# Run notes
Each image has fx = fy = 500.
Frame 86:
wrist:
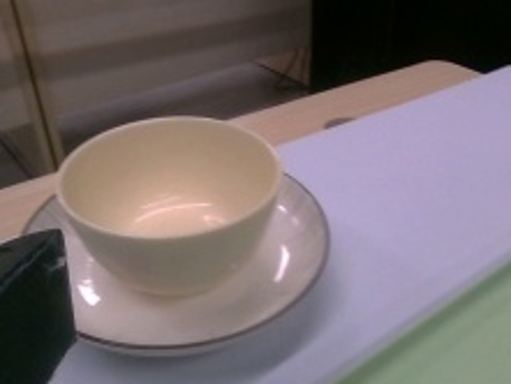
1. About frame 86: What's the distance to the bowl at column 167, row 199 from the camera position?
34.0 cm
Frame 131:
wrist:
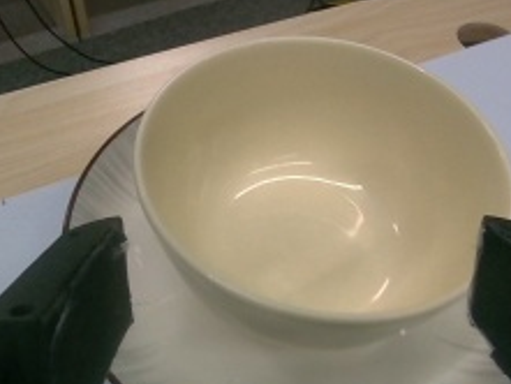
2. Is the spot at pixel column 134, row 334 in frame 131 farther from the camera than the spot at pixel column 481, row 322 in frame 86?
no
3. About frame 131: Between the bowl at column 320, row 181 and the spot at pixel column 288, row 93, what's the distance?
4.4 cm
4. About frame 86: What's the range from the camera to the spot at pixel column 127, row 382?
24.0 cm
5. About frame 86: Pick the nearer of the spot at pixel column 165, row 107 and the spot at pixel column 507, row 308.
the spot at pixel column 507, row 308
